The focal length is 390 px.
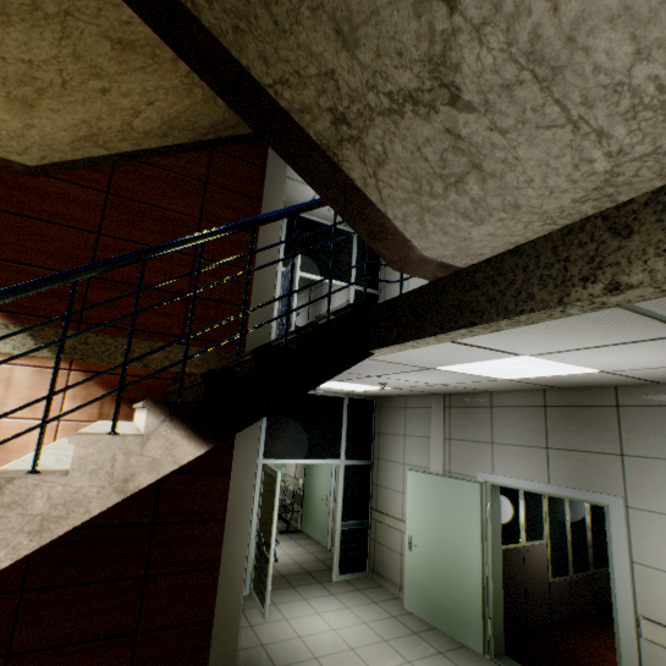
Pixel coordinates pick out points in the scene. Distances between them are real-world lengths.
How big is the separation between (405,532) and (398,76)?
6.77m

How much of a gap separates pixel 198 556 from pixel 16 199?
4183 millimetres

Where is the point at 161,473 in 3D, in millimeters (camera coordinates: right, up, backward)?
(-805, -664, -1875)

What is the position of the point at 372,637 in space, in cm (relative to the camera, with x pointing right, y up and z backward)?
(53, -403, -516)

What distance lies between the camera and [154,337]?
446cm

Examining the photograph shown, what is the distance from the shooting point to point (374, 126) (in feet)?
4.54

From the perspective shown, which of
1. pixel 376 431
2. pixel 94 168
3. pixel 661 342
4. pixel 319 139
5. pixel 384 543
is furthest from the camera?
pixel 376 431

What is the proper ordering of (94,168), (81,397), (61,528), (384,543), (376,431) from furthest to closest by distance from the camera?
(376,431), (384,543), (94,168), (81,397), (61,528)

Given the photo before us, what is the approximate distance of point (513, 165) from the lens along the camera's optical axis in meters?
1.22

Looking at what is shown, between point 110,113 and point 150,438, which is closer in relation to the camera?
point 150,438

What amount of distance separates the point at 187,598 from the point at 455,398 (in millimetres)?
4288

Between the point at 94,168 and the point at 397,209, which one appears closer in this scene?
the point at 397,209

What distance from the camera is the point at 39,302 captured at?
13.2ft

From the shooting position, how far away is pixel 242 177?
17.3ft

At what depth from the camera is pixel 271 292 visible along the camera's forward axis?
516 cm

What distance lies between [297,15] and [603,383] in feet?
13.6

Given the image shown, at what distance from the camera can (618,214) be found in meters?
1.25

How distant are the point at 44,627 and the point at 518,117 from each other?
205 inches

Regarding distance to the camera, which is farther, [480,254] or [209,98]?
[209,98]

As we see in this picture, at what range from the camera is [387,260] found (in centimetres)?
192

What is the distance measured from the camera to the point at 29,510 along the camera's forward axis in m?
1.64

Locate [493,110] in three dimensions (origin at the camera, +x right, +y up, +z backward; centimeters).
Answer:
(47, 65, -113)

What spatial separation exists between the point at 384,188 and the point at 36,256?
4.09 m
